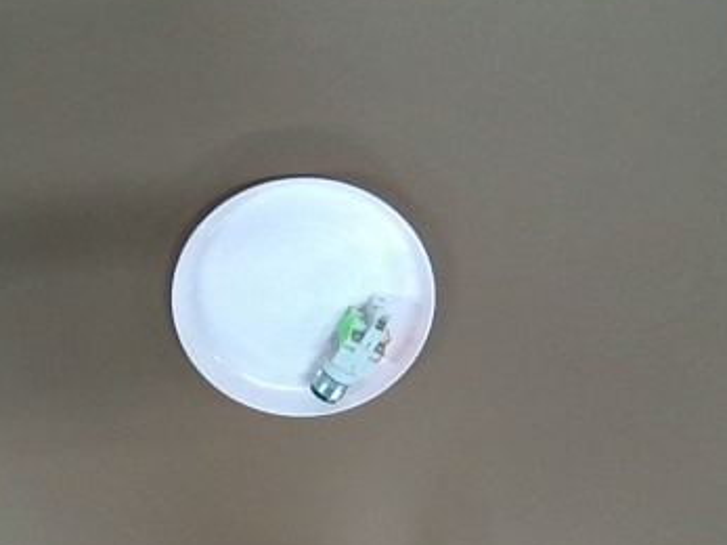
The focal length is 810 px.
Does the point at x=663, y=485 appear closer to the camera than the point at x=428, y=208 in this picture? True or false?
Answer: false
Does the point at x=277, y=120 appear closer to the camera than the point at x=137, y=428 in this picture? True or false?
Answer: true
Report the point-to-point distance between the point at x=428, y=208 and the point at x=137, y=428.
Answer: 11.0 inches
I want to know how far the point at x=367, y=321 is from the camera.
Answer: 22.5 inches
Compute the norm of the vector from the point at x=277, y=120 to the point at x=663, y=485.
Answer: 17.3 inches
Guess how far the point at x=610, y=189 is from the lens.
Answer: 22.6 inches
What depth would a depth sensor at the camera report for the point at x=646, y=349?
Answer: 24.7 inches
